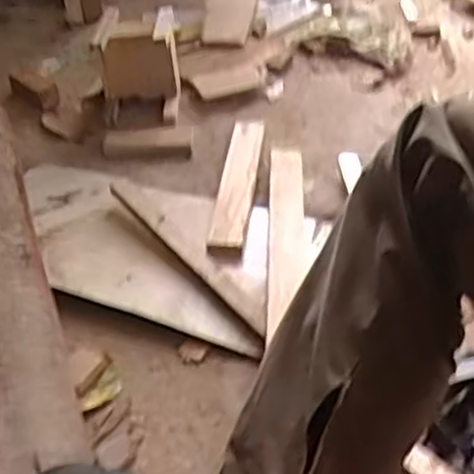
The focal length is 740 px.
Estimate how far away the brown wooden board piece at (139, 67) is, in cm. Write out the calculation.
Opposite edges: (101, 67), (178, 67)
Physical size ≈ 13.8 cm
Size in pixels = 178 − 101 = 77 px
Distance = focal length × physical size / size in pixels = 740 × 13.8 / 77 = 132.6 cm
